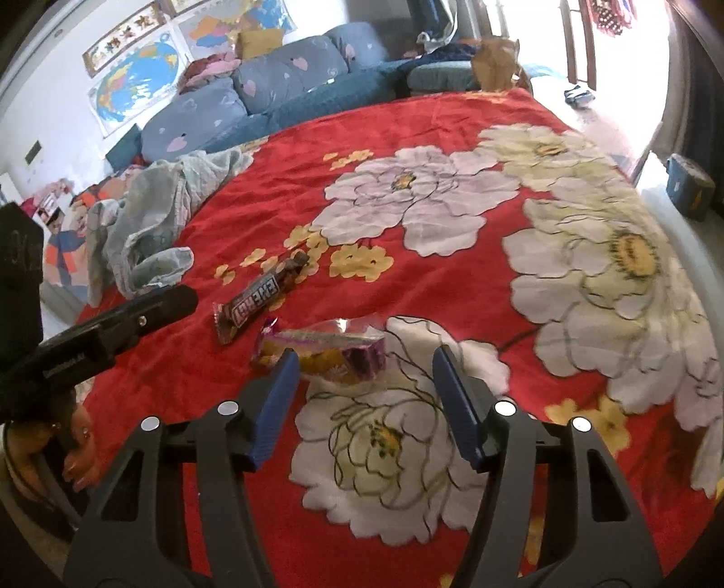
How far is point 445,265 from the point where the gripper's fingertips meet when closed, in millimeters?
74

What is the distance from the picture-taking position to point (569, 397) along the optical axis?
9.2cm

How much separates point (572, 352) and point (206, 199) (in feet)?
1.465

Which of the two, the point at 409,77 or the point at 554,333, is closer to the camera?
the point at 554,333

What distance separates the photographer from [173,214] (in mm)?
293

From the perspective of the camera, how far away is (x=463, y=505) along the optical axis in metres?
0.080

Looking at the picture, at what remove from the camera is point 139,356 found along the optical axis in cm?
19.1

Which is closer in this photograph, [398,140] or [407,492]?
[407,492]

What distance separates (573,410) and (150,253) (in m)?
0.430

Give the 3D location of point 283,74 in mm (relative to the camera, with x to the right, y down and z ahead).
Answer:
(-669, -1811, 1782)

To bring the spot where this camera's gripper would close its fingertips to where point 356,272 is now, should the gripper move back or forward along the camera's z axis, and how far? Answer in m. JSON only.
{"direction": "forward", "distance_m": 0.047}

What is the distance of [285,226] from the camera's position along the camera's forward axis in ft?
0.774

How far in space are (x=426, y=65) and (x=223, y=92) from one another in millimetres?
1627

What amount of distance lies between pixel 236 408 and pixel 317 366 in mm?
56

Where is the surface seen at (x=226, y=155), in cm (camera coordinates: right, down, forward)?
(-22.3, -21.8, 38.1)

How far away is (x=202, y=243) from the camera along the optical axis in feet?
0.897

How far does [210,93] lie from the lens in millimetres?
1656

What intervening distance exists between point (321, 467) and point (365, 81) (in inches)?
83.82

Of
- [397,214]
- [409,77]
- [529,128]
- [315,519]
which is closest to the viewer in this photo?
[315,519]

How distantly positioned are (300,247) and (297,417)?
126mm

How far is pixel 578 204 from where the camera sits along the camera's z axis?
14.9 cm

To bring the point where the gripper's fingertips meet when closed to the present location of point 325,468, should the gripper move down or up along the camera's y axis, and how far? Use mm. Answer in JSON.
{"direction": "down", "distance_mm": 45}

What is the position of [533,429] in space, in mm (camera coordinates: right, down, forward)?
(49, 40, 61)

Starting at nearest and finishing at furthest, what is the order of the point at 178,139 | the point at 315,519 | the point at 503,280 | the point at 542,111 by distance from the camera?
1. the point at 315,519
2. the point at 503,280
3. the point at 542,111
4. the point at 178,139

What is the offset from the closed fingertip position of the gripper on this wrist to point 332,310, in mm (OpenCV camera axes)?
(-19, -24, 34)

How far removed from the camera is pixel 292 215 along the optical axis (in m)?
0.243

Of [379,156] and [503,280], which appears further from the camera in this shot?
[379,156]
